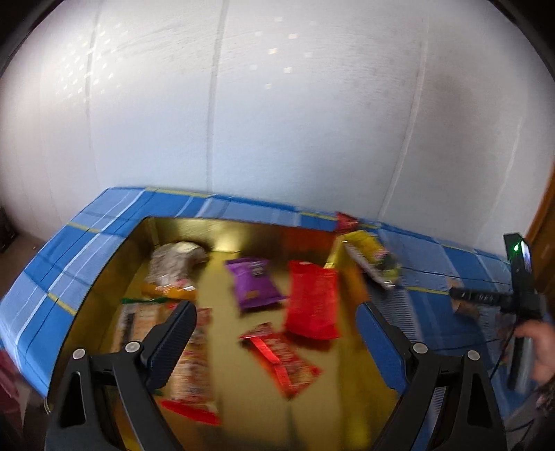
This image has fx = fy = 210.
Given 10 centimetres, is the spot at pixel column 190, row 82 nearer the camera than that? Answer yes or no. no
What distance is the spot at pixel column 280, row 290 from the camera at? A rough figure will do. about 23 centimetres
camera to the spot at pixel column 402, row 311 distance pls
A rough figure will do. about 24 centimetres
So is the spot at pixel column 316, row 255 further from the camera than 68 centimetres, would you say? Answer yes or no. no
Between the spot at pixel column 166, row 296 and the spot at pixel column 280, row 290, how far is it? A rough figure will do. about 13 centimetres
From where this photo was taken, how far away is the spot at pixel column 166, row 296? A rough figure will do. about 21 centimetres
